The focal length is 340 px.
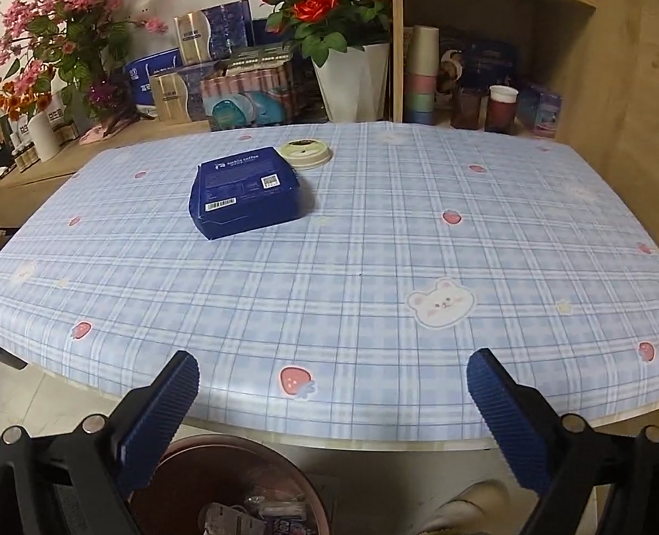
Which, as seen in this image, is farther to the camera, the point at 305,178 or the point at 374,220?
the point at 305,178

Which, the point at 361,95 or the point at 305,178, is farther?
the point at 361,95

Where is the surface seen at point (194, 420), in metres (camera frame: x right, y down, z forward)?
(-0.117, 0.133, 0.253)

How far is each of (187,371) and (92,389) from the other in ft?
0.937

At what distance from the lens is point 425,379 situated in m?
0.251

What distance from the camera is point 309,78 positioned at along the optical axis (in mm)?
789

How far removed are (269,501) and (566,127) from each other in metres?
1.022

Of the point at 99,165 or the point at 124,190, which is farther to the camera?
the point at 99,165

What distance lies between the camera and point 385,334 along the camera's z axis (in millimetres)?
286

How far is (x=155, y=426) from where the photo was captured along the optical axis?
7.7 centimetres

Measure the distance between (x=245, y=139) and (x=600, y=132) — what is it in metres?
0.791

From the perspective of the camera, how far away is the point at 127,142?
83.2 cm

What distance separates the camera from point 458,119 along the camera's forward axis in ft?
2.215

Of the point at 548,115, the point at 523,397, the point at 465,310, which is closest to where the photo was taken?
the point at 523,397

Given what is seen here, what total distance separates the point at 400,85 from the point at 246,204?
1.389ft

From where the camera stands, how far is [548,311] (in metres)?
0.284

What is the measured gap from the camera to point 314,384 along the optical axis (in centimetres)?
25.6

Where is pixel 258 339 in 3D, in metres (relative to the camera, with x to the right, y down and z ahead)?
(-0.063, 0.064, 0.291)

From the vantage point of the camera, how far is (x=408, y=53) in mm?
570

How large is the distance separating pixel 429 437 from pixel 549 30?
0.947m

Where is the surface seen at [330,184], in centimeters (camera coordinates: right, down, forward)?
(0.1, -12.0, 47.4)

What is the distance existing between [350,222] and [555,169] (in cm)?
42.3

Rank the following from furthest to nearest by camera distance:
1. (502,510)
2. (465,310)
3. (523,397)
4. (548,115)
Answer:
(548,115) → (502,510) → (465,310) → (523,397)
